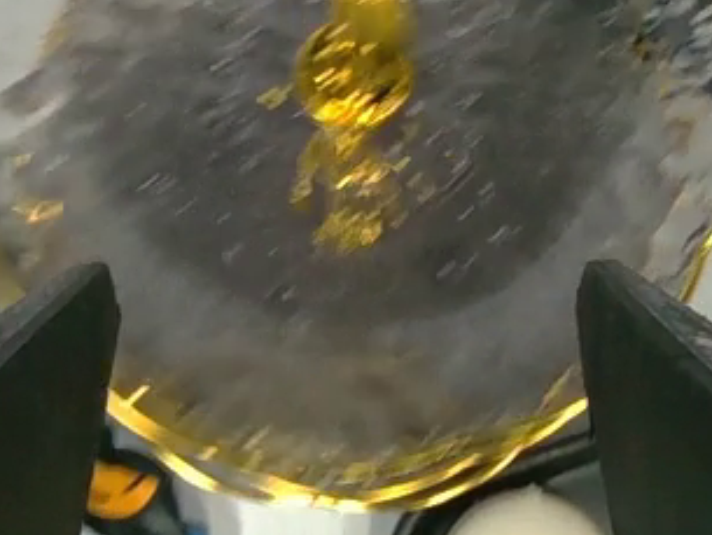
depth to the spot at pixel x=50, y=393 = 119 millimeters
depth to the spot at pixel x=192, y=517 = 407 millimeters
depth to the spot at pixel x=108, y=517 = 368 millimeters
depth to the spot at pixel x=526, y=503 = 396 millimeters
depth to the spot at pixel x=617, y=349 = 129 millimeters
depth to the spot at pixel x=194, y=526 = 405 millimeters
